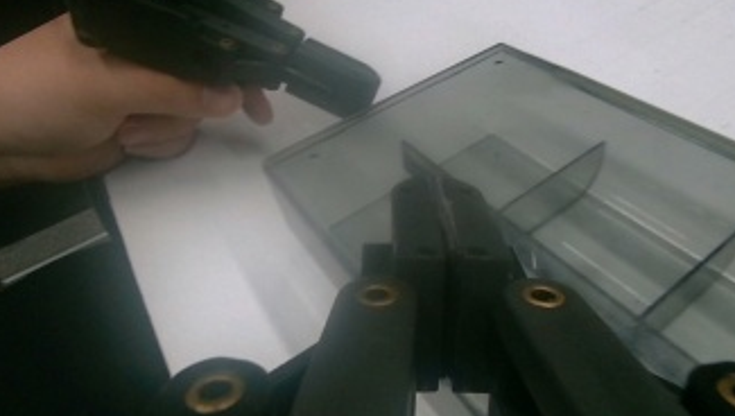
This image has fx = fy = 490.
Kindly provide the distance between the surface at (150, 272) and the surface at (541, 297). 19.9 cm
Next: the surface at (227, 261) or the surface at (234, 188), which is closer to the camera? the surface at (227, 261)
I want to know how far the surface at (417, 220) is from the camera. 9.0 cm
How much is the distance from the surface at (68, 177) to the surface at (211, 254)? 10.8 cm
